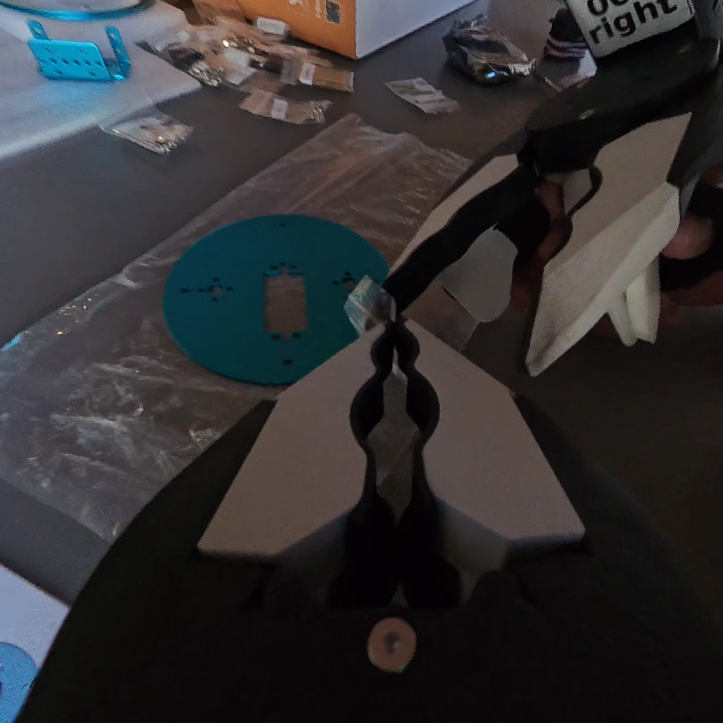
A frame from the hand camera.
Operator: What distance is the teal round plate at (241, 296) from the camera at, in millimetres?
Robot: Roughly 221 millimetres.
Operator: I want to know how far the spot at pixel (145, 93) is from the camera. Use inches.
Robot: Approximately 12.7 inches.
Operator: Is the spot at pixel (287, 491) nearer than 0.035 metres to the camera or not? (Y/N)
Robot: N
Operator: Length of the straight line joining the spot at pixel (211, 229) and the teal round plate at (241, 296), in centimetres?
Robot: My estimate is 5.7 centimetres.
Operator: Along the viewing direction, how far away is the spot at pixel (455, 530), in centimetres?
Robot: That's 6.8 centimetres.
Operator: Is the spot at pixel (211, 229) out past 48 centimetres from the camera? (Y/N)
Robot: N
